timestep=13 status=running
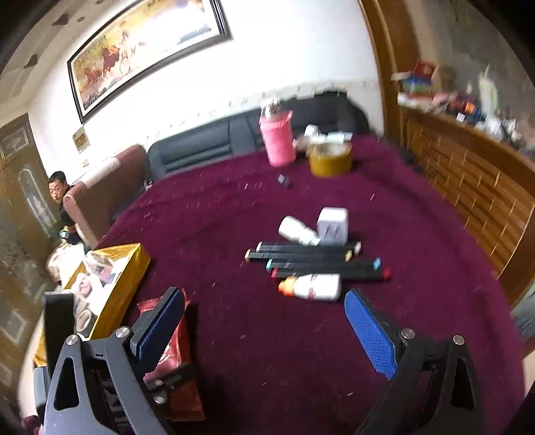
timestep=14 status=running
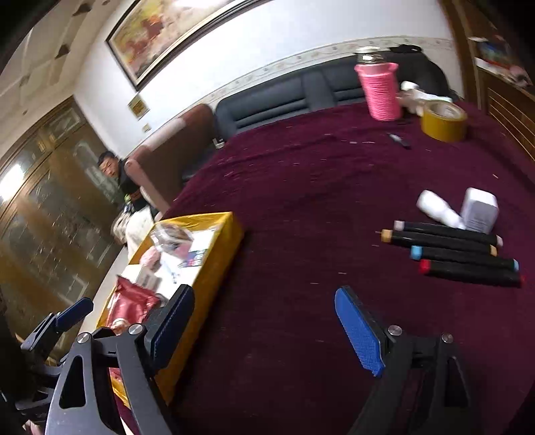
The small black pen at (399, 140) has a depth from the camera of 29.6 cm.
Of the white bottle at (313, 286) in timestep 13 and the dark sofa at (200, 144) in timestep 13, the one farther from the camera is the dark sofa.
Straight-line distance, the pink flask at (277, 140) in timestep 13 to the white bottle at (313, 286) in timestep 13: 42.9 cm.
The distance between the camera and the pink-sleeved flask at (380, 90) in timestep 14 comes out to 32.3 cm.
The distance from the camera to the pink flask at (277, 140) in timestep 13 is 51.9 cm.
